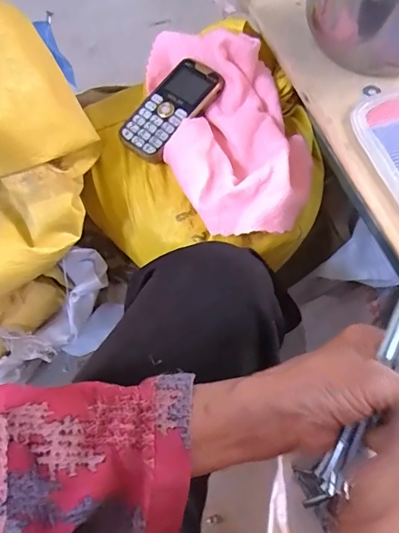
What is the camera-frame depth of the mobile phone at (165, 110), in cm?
47.1
